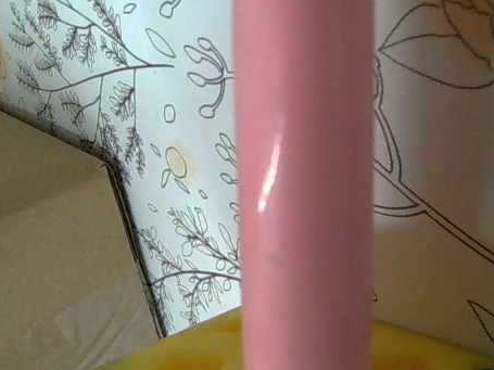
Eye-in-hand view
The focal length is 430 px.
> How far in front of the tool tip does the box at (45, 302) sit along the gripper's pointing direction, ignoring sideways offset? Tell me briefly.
28 mm or so.
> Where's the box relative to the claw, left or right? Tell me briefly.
Left, as far as I can tell.
